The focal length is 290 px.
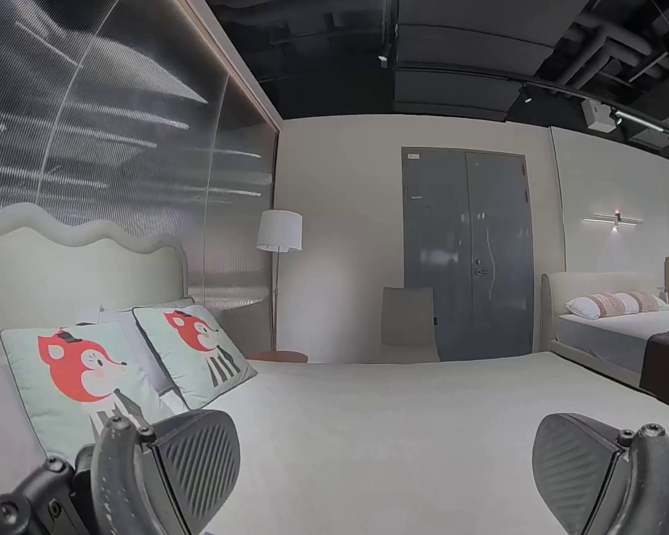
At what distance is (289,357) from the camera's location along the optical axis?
191.6 cm

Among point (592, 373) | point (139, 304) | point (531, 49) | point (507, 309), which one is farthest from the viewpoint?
point (507, 309)

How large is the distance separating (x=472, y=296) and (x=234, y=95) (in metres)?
2.962

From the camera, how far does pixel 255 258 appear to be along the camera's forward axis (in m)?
2.648

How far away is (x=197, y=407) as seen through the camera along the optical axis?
81.3cm

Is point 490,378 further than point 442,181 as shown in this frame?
No

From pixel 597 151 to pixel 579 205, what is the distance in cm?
93.6

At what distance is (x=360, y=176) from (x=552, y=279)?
7.696ft

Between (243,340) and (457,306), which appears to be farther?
(457,306)

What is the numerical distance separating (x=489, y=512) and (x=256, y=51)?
4352mm

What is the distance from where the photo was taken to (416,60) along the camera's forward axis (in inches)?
80.83

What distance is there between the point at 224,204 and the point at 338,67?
237.5cm

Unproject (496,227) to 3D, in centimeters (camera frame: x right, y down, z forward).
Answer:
(170.0, -44.4, 272.4)

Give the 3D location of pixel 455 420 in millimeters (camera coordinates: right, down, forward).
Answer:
(328, 436, 688)

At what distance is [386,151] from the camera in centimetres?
295.0

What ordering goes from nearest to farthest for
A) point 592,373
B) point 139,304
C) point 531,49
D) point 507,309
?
1. point 592,373
2. point 139,304
3. point 531,49
4. point 507,309

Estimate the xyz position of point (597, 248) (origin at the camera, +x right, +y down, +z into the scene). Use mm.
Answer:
(3071, -269, 2437)

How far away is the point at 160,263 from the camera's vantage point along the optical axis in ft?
4.384

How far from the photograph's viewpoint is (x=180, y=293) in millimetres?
1462

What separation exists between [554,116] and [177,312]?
14.072 feet

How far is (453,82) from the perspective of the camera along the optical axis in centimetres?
226.7

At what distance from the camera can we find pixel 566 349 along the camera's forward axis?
205.6cm

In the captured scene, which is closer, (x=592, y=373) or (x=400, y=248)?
(x=592, y=373)
